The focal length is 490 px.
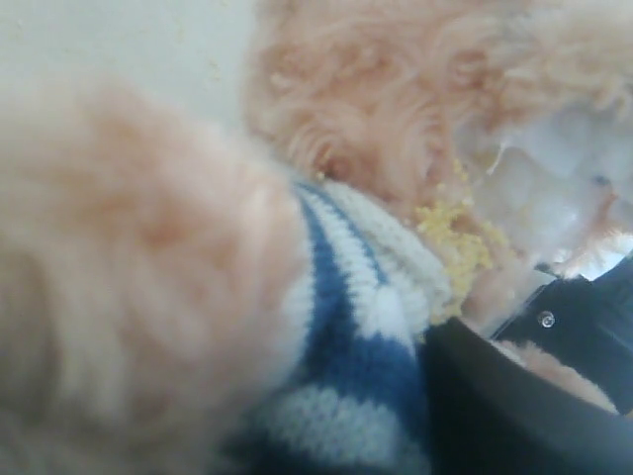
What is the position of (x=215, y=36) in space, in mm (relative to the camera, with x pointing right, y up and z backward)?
(-57, 103, -281)

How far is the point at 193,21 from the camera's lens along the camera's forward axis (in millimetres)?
268

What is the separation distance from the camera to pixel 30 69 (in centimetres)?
19.8

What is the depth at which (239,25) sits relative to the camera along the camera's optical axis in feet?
0.977

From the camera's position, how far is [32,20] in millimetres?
200

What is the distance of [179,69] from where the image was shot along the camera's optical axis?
25.9 centimetres

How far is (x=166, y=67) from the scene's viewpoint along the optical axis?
0.253 m

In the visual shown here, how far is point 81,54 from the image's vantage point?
0.216 m

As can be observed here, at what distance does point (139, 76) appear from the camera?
0.787 feet

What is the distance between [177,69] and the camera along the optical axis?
10.17 inches
